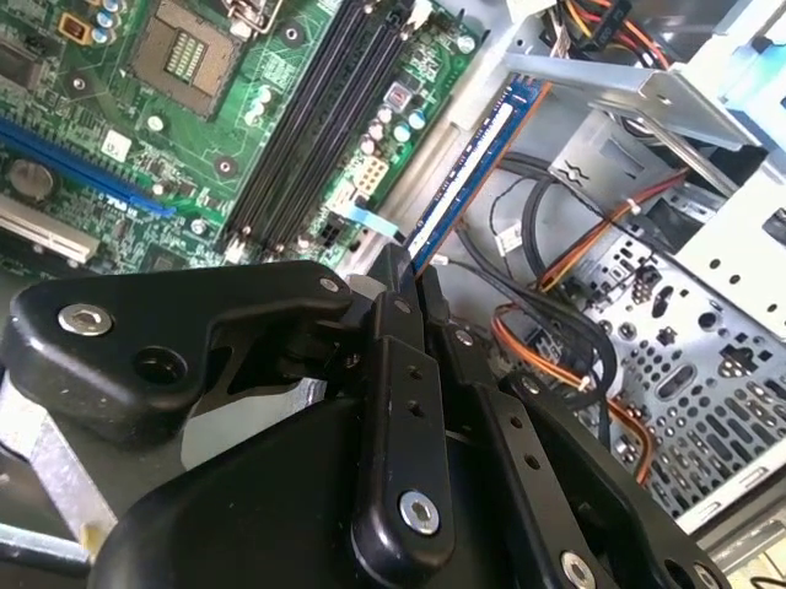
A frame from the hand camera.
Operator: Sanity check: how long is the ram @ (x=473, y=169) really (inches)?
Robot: approximately 2.5in
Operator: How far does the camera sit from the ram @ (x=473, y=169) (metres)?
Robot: approximately 0.145m
